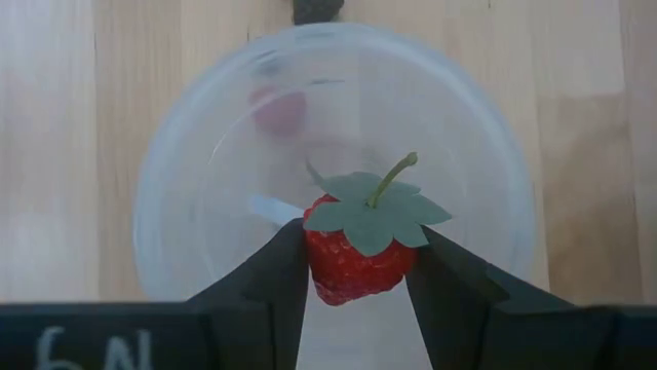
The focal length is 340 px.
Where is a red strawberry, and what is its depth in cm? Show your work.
Location: (352, 275)
Endpoints: (311, 267), (408, 270)
Apparent size = √((408 - 311)² + (270 - 267)²) = 97 px
Physical size ≈ 2.6 cm
Depth = focal length × physical size / apparent size = 340 × 2.6 / 97 = 9.1 cm
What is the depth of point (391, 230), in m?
0.088
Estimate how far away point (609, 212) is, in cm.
17.1
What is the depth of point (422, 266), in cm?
8.9
